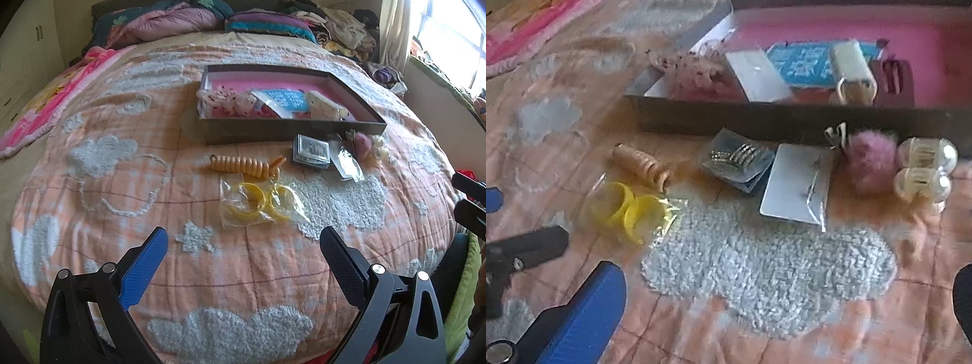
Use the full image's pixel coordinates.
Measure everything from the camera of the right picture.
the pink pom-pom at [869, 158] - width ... 3.2 cm.
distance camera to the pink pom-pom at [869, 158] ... 24.4 cm.
